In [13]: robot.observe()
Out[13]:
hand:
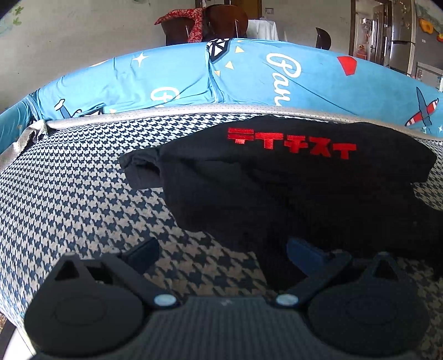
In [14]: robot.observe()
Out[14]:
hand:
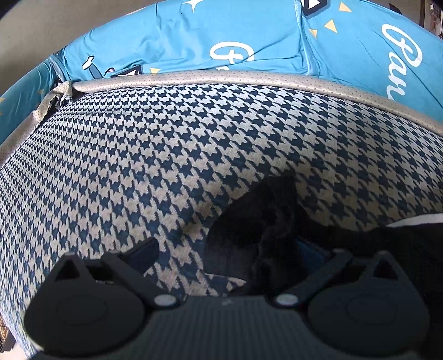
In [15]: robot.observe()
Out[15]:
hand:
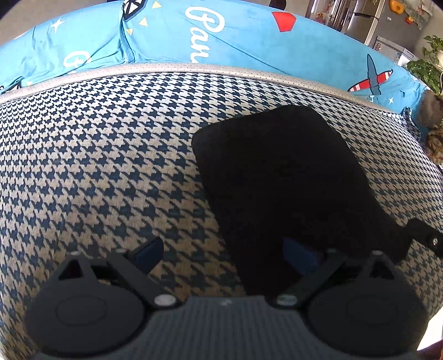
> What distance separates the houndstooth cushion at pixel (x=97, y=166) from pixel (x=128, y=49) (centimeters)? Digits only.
29.0
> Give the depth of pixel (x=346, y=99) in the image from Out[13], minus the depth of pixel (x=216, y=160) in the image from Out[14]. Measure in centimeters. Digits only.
21.0
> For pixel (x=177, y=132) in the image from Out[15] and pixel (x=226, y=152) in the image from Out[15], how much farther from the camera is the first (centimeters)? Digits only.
5.4
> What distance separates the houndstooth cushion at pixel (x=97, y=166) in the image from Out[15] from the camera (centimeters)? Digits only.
20.7
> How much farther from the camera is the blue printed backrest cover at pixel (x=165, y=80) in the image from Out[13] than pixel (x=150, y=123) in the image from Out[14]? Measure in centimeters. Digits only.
18.3
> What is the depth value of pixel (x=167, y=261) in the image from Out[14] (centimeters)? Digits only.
15.5
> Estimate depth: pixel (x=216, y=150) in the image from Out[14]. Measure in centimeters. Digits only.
21.3
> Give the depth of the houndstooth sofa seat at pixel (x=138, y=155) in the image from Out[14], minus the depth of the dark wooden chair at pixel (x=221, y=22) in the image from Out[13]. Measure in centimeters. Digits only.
-89.0
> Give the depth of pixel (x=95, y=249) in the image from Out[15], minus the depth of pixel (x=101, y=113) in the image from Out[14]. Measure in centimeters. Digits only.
-15.0
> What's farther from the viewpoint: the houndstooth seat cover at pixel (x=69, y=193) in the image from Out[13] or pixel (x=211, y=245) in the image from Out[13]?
houndstooth seat cover at pixel (x=69, y=193) in the image from Out[13]
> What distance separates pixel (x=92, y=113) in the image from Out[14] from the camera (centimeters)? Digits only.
31.8
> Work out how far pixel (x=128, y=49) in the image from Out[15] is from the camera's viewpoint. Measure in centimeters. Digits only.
31.6
